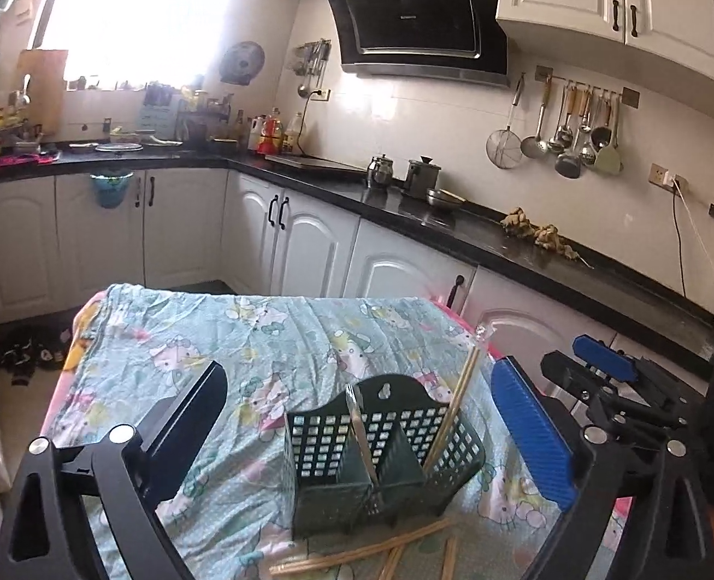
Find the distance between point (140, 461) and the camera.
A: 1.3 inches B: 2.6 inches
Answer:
B
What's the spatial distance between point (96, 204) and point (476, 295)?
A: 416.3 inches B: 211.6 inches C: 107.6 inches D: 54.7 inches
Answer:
D
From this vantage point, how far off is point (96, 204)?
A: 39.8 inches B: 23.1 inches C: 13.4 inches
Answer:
A
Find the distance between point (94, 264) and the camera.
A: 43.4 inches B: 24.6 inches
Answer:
A
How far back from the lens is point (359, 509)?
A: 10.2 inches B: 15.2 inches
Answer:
A
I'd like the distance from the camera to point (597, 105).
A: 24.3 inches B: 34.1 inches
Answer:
B
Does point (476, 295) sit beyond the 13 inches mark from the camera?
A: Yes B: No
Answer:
A
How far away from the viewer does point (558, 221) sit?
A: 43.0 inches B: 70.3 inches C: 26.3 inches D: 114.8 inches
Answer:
A
